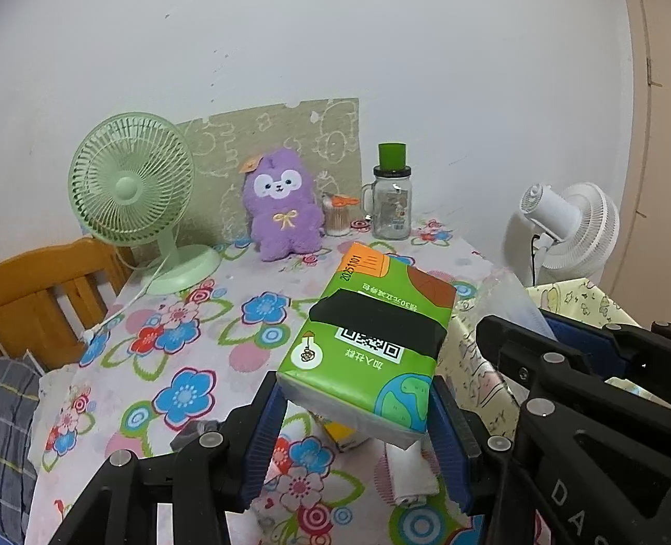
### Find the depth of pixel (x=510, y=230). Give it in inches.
33.7 in.

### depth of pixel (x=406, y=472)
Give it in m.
0.215 m.

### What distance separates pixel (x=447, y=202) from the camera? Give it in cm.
77.5 cm.

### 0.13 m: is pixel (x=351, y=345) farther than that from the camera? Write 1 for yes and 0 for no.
0

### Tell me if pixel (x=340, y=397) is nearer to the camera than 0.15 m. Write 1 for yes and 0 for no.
1

